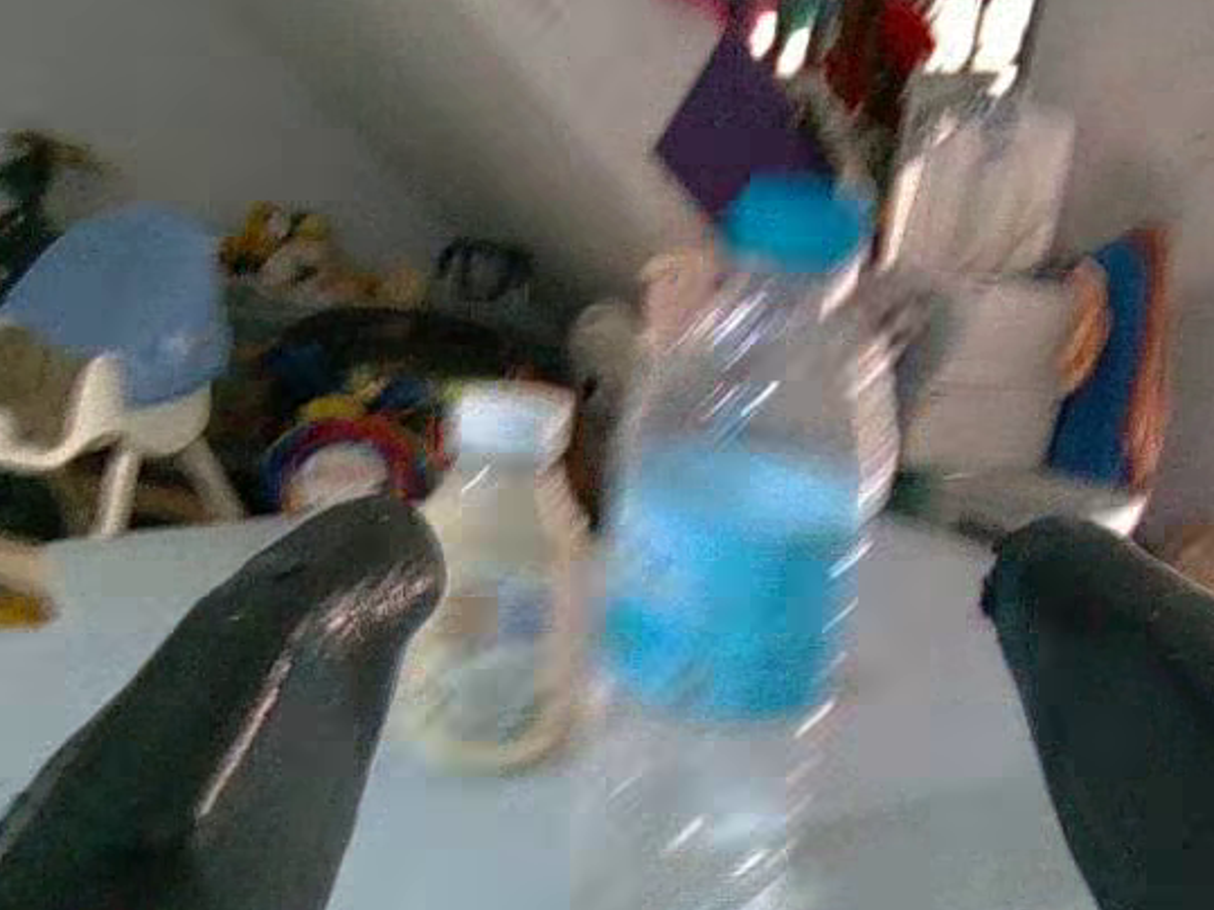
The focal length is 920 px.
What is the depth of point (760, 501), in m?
0.206
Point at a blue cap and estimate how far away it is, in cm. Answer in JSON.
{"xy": [789, 221], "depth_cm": 21.3}
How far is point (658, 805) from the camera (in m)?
0.226
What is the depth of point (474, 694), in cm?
31.1
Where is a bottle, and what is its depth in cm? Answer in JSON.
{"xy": [735, 534], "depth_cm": 20.7}
